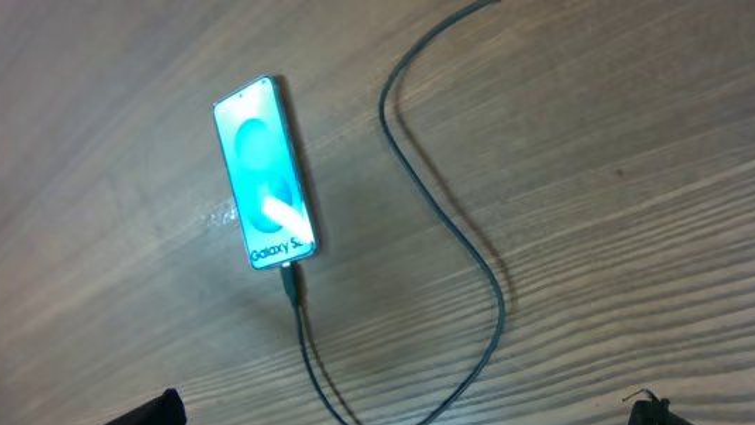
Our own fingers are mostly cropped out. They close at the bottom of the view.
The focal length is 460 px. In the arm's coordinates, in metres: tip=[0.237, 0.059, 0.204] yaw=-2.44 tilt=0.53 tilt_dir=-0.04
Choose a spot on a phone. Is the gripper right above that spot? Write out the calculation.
Phone: at (249, 113)
Spot straight below the gripper: (540, 283)
Offset right in the picture ≈ -0.231 m
Offset up in the picture ≈ 0.125 m
Picture right, in the arm's axes = (cos(yaw), sin(yaw)) = (cos(-2.44), sin(-2.44)) = (-0.764, -0.645)
Picture up, in the arm's axes = (-sin(yaw), cos(yaw)) = (0.645, -0.764)
Move = offset right · picture right + offset up · picture up = -0.231 · (-0.764, -0.645) + 0.125 · (0.645, -0.764) = (0.257, 0.053) m
Goal = tip + move = (0.237, 0.059) + (0.257, 0.053) = (0.494, 0.112) m
Length of the move = √(0.257² + 0.053²) = 0.262 m
Lined up (within 0.02 m)? 0.262 ≥ 0.02, so no
